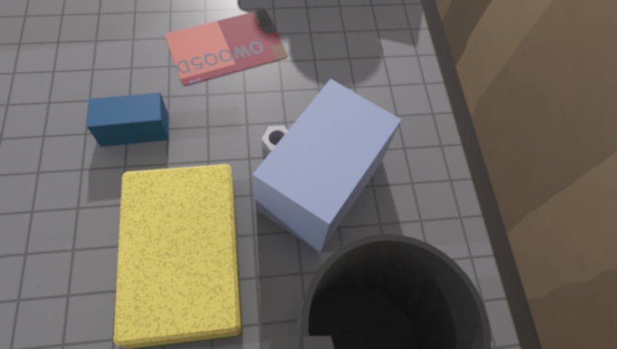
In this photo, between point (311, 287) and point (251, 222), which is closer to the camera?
point (311, 287)

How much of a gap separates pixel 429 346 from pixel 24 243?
25.4cm

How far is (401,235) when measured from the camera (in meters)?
0.205

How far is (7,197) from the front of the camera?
30.5 cm

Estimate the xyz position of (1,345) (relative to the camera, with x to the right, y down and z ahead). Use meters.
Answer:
(-0.177, 0.098, 0.266)

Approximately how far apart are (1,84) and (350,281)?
0.956 ft

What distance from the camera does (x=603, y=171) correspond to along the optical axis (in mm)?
693

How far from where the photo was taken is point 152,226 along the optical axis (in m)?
0.274

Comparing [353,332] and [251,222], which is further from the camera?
[251,222]

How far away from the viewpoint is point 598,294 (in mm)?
722

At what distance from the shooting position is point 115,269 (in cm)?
28.9

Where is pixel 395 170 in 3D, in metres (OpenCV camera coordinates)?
(0.063, -0.003, 0.333)

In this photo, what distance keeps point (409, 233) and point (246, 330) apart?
12.4 centimetres

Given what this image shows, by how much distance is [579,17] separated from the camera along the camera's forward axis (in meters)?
0.720

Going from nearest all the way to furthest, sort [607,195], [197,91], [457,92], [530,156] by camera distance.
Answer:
[197,91], [607,195], [530,156], [457,92]

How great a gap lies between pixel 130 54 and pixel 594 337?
0.788 meters

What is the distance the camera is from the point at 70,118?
0.334m
